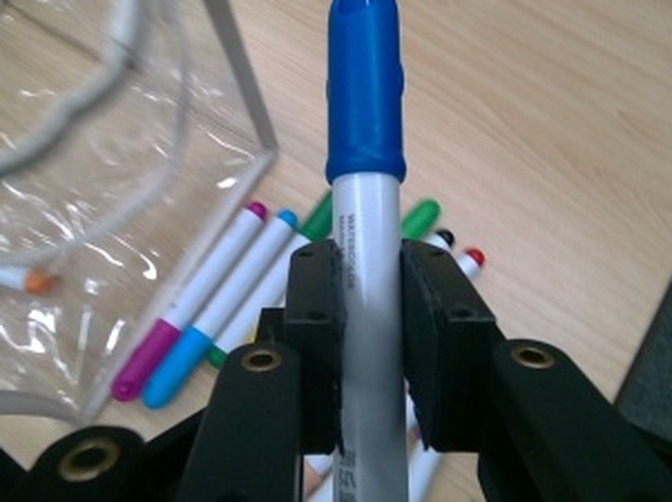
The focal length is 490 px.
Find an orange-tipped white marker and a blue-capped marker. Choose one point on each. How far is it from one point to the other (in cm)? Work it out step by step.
Orange-tipped white marker: at (18, 277), depth: about 28.5 cm
Blue-capped marker: at (177, 367), depth: about 26.0 cm
Offset in the image plane: about 11.2 cm
Depth offset = 28.5 - 26.0 = 2.5 cm
Total distance = sqrt(offset in the image plane^2 + depth offset^2) = sqrt(11.2^2 + 2.5^2) = 11.5 cm
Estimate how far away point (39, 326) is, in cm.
27.6
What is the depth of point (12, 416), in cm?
26.1
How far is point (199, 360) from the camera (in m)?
0.267
